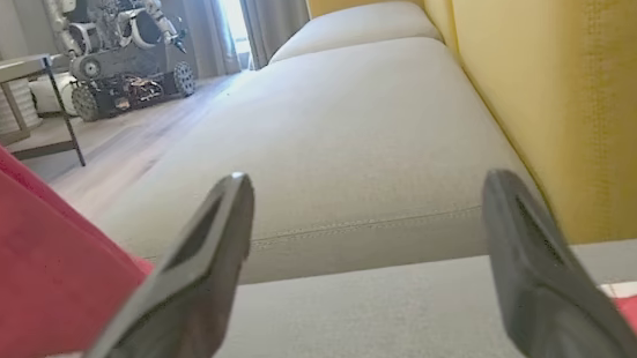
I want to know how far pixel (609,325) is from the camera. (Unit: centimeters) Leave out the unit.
7.0
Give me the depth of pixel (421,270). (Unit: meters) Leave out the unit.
0.423
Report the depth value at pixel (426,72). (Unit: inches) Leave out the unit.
43.1
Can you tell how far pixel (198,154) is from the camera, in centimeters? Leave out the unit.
85.4
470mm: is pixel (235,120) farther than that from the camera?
Yes
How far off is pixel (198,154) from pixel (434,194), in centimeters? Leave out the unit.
39.4
